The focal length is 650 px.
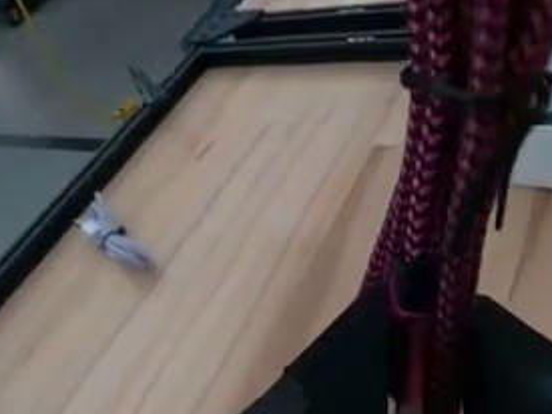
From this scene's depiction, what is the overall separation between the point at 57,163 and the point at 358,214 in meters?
2.295

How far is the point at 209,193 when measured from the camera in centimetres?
55.2

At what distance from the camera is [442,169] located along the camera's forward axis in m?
0.085

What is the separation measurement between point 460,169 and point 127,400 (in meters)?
0.380

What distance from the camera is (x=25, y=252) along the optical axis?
565mm

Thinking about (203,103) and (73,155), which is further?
(73,155)

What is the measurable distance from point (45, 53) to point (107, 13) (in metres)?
0.383

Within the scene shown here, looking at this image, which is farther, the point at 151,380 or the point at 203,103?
the point at 203,103

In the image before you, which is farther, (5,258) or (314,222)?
(5,258)

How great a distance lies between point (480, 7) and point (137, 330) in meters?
0.426

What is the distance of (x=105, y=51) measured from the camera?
322.1cm

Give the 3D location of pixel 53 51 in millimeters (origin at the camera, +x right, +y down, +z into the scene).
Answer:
(-1093, -777, 3450)

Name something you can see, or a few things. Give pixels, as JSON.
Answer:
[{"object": "red USB-C cable", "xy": [432, 153]}, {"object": "thin dark tie", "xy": [472, 97]}]

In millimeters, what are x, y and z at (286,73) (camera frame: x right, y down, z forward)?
(12, -133, 655)

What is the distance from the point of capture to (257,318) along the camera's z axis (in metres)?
0.430

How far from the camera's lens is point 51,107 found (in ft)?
9.781

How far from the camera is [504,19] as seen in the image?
0.071 m

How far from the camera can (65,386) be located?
453 millimetres
